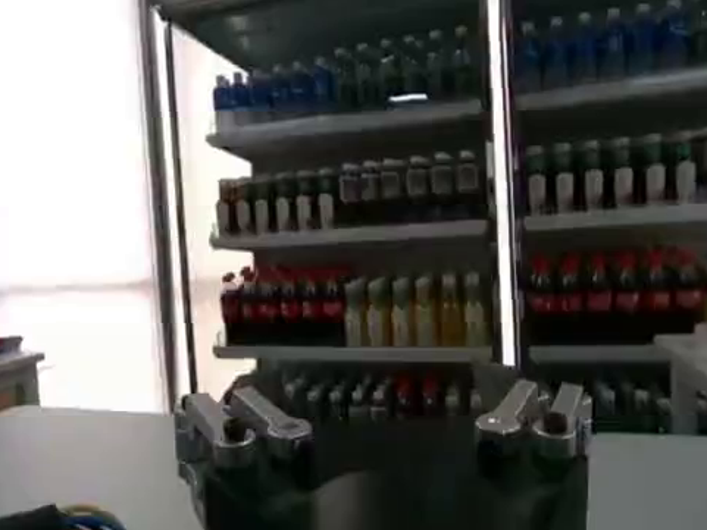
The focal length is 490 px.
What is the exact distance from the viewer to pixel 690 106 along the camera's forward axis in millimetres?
1346

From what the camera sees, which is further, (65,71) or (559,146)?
(65,71)

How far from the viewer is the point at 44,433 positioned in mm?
741

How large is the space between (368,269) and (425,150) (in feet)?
1.542

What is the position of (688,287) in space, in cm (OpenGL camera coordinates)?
(85.9, -5.6, -121.3)

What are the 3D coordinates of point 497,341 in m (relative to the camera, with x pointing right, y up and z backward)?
(0.371, -0.197, -1.239)

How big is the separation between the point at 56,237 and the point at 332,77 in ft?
6.357

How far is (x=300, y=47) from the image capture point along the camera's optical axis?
1.717 meters

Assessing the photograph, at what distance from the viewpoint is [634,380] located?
134.3cm

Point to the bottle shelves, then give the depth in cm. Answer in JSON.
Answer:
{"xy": [568, 222], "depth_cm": 128.6}

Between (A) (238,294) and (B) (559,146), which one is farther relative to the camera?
(A) (238,294)

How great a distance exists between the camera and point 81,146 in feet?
8.355

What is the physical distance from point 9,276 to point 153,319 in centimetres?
99.2

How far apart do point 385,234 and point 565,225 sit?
0.496 metres

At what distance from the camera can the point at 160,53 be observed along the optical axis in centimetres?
234.5

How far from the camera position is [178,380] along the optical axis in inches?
94.20

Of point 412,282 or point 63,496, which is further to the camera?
point 412,282

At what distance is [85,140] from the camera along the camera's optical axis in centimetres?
253.7
